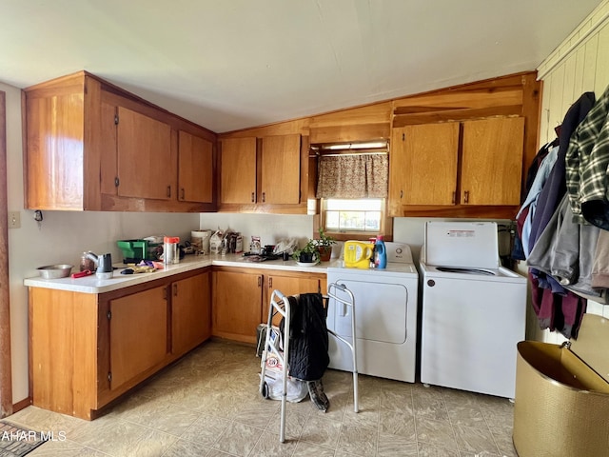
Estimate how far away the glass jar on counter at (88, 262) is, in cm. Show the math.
Edges: (87, 252), (87, 270)
True size ≈ 13.8 cm
Size in the image = 270 − 252 = 18 px
Focal length ≈ 290 px
Distance = focal length × true size / size in the image = 290 × 13.8 / 18 = 222.3 cm
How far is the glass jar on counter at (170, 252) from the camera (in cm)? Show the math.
Edges: (171, 236), (170, 264)
True size ≈ 25.0 cm
Size in the image = √((171 − 170)² + (264 − 236)²) = 28 px
Distance = focal length × true size / size in the image = 290 × 25.0 / 28 = 258.9 cm
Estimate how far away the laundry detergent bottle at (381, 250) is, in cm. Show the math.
Edges: (379, 235), (381, 269)
True size ≈ 28.3 cm
Size in the image = √((381 − 379)² + (269 − 235)²) = 34 px
Distance = focal length × true size / size in the image = 290 × 28.3 / 34 = 241.4 cm
